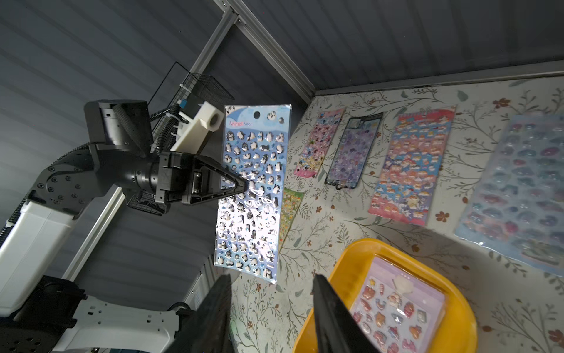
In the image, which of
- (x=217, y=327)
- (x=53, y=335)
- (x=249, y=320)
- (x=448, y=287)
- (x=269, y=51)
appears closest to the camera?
(x=217, y=327)

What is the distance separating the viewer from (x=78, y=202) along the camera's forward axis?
0.847 ft

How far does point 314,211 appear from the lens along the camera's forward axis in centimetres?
49.6

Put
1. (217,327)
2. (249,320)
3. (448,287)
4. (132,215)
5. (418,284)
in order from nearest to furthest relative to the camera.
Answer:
(217,327), (448,287), (418,284), (249,320), (132,215)

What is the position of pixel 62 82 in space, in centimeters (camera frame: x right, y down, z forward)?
(-52.2, -20.8, 48.8)

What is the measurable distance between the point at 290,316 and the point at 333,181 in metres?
0.29

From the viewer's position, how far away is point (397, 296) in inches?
11.20

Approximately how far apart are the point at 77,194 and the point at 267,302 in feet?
1.38

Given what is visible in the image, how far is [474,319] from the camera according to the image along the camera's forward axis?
196 mm

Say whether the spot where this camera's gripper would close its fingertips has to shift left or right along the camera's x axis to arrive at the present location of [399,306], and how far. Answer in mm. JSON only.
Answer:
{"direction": "right", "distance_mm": 178}

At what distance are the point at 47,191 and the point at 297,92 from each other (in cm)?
73.7

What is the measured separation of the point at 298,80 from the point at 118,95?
0.58 m

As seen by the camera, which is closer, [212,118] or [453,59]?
[212,118]

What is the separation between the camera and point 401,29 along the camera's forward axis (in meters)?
0.39

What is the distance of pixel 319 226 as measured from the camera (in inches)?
18.34

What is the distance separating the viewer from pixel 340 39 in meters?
0.50

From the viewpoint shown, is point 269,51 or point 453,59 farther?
point 269,51

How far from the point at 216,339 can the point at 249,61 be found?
2.456ft

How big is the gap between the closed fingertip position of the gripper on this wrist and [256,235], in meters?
0.18

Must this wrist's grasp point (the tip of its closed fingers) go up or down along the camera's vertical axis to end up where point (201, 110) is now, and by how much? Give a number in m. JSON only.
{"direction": "up", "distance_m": 0.128}

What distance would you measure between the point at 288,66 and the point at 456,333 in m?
0.75

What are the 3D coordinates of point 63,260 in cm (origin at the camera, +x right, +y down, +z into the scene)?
(-61.2, 23.9, 57.7)

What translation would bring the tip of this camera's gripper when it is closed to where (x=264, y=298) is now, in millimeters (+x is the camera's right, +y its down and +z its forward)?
(-21, 237, 393)

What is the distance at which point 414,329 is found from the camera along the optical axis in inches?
10.05

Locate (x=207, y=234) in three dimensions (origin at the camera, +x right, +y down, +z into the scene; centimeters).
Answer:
(-25.3, 21.8, 75.9)

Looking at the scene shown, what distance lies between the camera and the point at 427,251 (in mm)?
299
